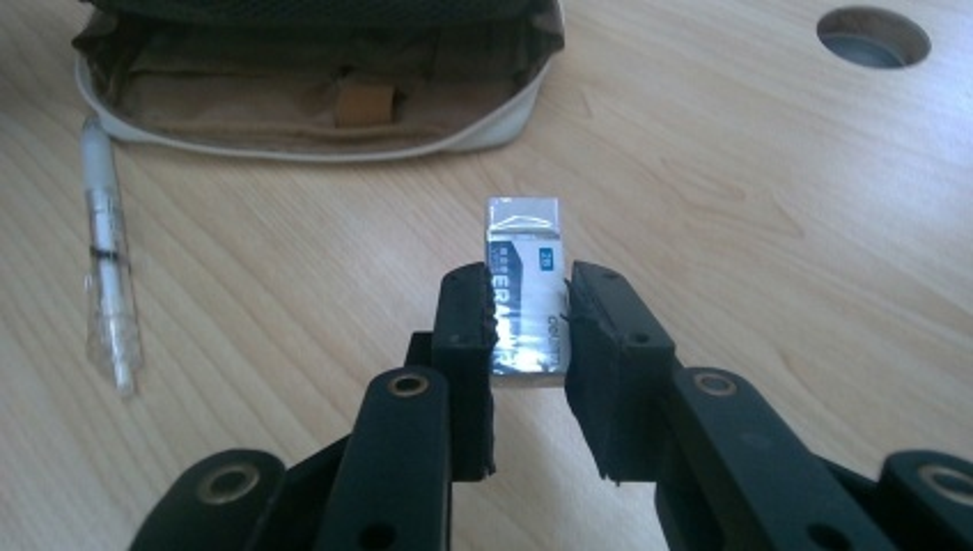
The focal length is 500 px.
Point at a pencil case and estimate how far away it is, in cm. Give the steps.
Location: (285, 79)
Endpoints: (76, 80), (542, 80)
Apparent span = 542 - 76 = 466 px
Physical span ~ 21.9 cm
Distance from the camera = focal length * physical span / apparent span = 500 * 21.9 / 466 = 23.5 cm
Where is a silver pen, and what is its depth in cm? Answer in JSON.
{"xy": [113, 343], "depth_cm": 18.2}
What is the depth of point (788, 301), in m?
0.174
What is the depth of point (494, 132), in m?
0.214
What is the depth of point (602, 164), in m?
0.211
